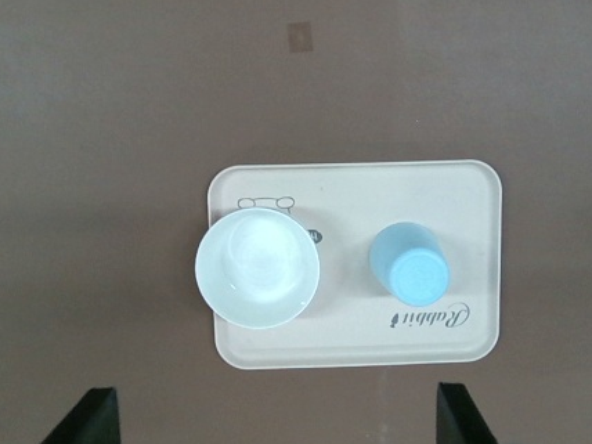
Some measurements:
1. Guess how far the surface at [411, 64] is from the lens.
53.6cm.
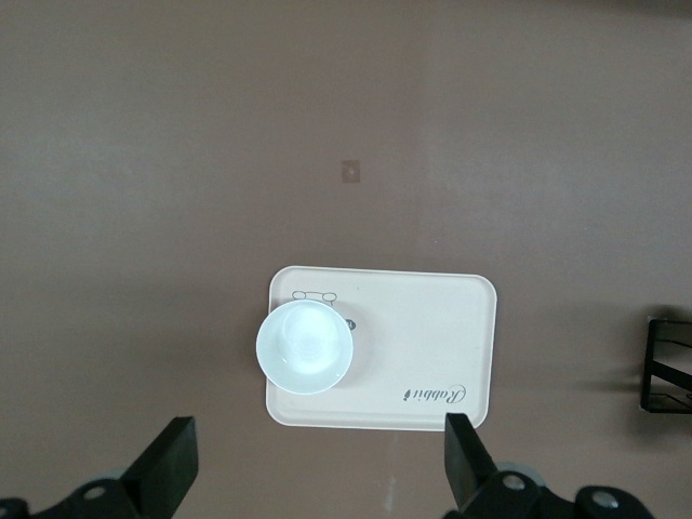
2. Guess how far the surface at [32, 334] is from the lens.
56.4cm.
